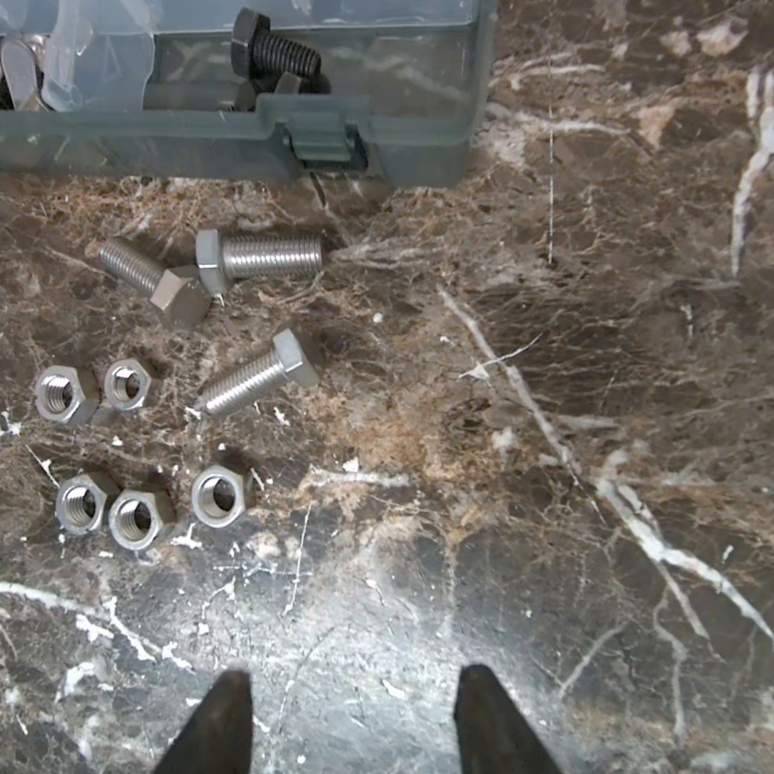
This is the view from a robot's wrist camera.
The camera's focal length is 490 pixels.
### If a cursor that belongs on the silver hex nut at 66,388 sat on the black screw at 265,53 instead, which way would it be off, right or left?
right

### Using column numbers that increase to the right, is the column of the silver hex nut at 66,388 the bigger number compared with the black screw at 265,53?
no

